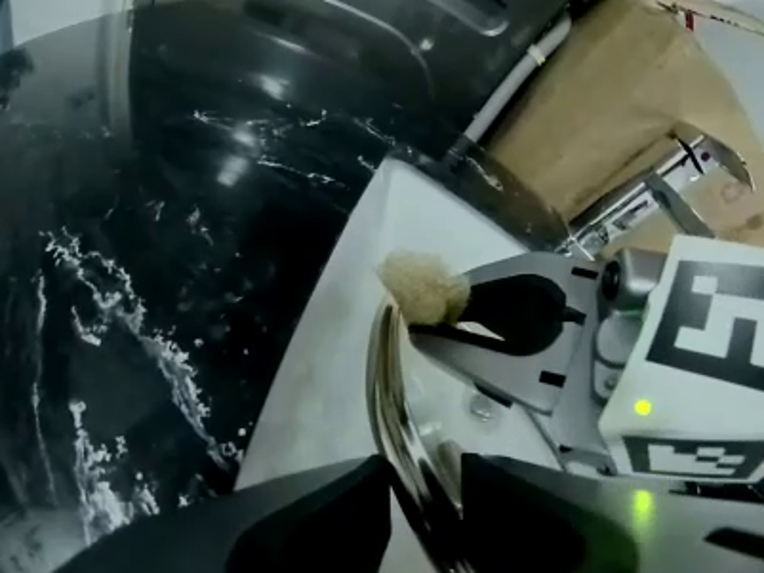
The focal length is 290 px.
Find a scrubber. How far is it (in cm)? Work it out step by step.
Pixel: (425, 288)
Opposite edges: (423, 254), (423, 324)
Span in pixels = 324 - 254 = 70 px
Actual span: about 4.0 cm
Depth = focal length * actual span / span in pixels = 290 * 4.0 / 70 = 16.6 cm
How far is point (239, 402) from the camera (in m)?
0.062
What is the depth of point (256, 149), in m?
0.104
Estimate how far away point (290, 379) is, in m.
0.145
